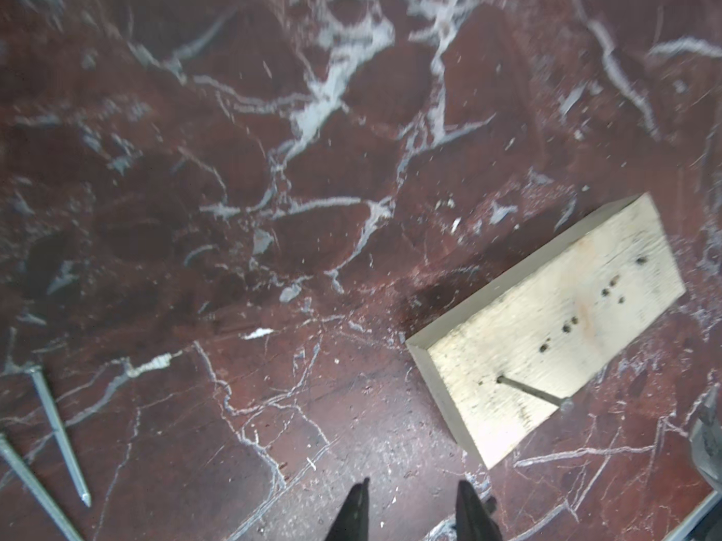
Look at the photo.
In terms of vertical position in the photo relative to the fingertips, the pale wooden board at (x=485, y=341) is further up.
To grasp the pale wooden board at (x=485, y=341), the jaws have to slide right.
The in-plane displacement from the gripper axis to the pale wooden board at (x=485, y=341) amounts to 1.7 inches right and 1.1 inches down.
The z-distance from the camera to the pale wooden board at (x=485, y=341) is 8.1 inches.
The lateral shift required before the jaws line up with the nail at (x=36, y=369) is 6.9 inches left.
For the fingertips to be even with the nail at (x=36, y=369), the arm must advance 2.7 inches.
